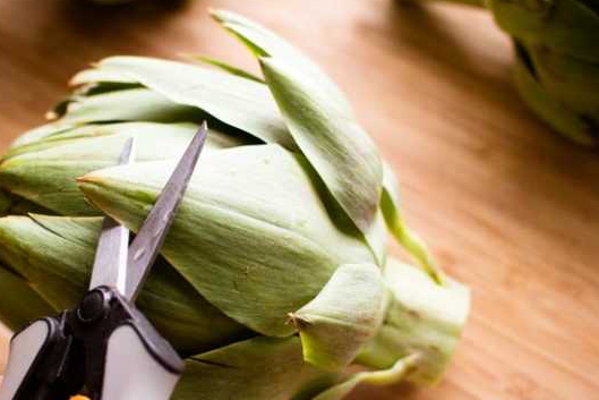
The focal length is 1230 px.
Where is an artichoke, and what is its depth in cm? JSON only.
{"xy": [228, 239], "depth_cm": 29.0}
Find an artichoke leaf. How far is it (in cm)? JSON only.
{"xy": [240, 229], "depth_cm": 29.1}
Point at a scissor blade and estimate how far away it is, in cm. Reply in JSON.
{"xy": [162, 218], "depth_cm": 28.4}
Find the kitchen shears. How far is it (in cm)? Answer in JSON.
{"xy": [80, 391], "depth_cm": 29.2}
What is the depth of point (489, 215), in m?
0.39
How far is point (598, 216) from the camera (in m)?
0.39
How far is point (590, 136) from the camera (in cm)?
39.7
